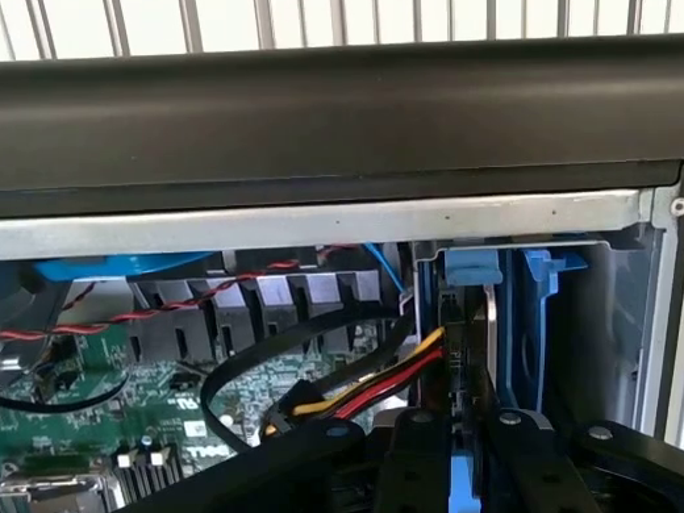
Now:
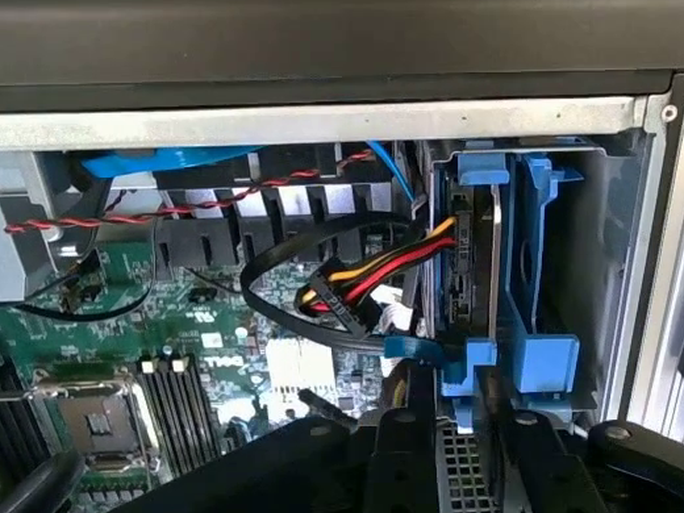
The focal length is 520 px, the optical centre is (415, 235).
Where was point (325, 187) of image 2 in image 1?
[307, 276]
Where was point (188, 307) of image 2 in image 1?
[170, 393]
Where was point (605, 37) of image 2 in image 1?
[603, 126]
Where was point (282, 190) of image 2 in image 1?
[260, 280]
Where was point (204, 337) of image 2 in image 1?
[187, 425]
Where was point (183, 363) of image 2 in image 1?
[163, 456]
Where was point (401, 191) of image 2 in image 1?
[390, 280]
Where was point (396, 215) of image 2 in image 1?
[385, 306]
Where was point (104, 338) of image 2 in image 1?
[80, 428]
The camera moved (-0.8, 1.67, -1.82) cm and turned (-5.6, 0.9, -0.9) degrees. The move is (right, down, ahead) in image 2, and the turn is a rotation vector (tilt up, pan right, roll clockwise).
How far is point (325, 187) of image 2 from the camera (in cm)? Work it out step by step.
In image 1: (307, 276)
Lens distortion: small
Corrected for the turn = (307, 276) rotated by (5.6, -0.9, 0.9) degrees = (299, 223)
Parallax in y = 223 − 187 = 36 px
Pixels from centre = 223 − 235 = -12 px
Depth = (focal length × move down − pixels from centre × move ahead) / parallax = (520 × 1.67 − (-12) × (-1.82)) / 36 = (868.4 − 21.84) / 36 = 846.56 / 36 = 23.5 cm
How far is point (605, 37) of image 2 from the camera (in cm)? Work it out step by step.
In image 1: (603, 126)
Lens distortion: small
Corrected for the turn = (603, 126) rotated by (5.6, -0.9, 0.9) degrees = (601, 75)
Parallax in y = 75 − 37 = 38 px
Pixels from centre = 75 − 235 = -160 px
Depth = (focal length × move down − pixels from centre × move ahead) / parallax = (520 × 1.67 − (-160) × (-1.82)) / 38 = (868.4 − 291.2) / 38 = 577.2 / 38 = 15.2 cm
